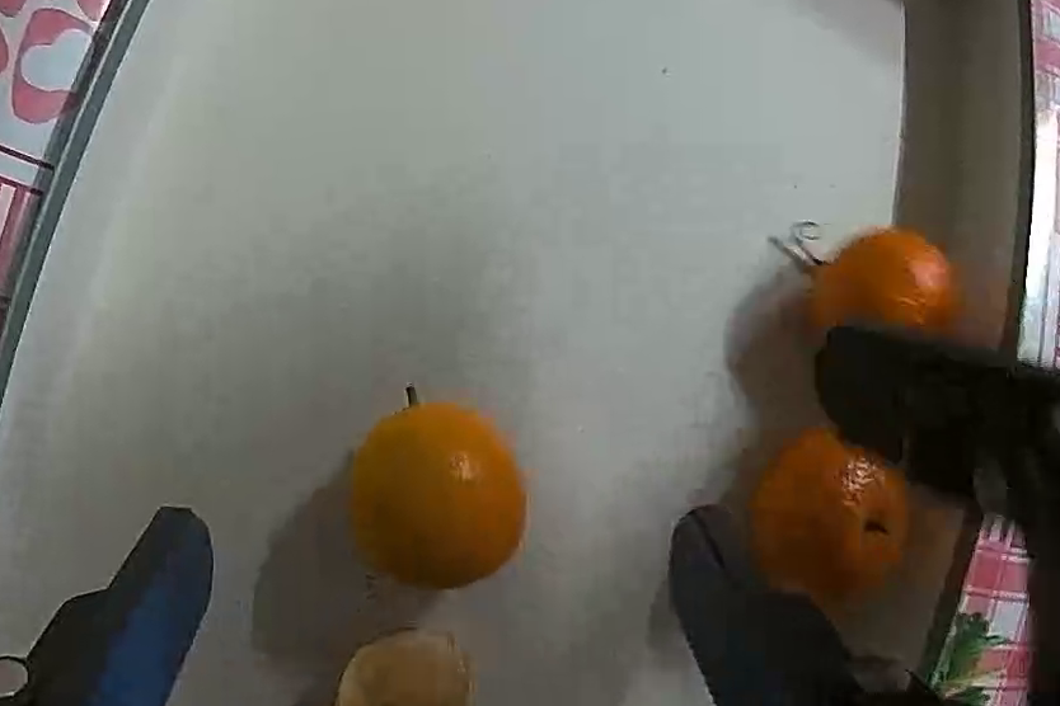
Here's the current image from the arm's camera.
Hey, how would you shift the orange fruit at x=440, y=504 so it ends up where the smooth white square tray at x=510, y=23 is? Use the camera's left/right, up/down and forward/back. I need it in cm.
1.7 centimetres right; 10.4 centimetres up; 4.3 centimetres forward
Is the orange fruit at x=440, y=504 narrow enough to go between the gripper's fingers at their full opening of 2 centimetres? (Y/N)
N
